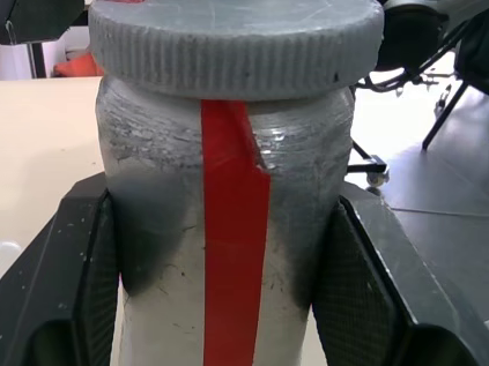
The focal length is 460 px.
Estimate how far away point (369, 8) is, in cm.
7.1
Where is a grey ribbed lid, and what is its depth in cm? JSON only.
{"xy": [238, 38], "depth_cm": 6.0}
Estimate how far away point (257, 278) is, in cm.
7.4
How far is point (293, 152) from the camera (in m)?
0.067
